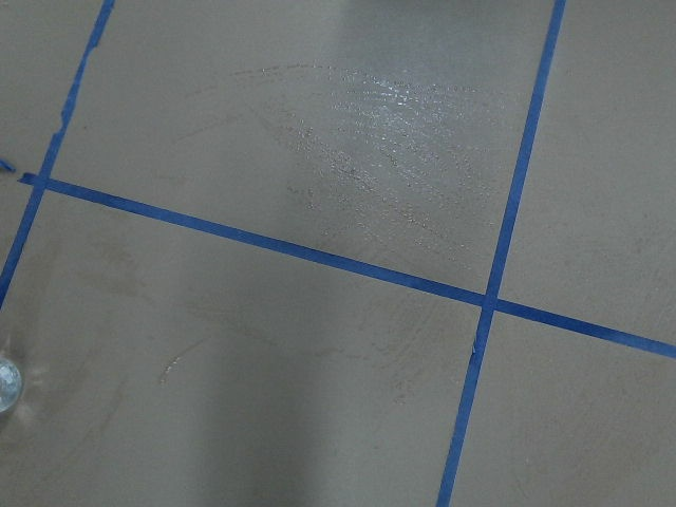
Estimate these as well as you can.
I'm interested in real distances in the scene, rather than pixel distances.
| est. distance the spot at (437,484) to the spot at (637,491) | 161 mm |
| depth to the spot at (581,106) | 433 mm |
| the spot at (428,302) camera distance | 411 mm |
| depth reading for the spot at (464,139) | 429 mm |
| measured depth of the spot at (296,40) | 442 mm |
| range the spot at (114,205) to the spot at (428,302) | 282 mm |
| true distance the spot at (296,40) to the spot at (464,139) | 176 mm |
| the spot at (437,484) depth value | 392 mm |
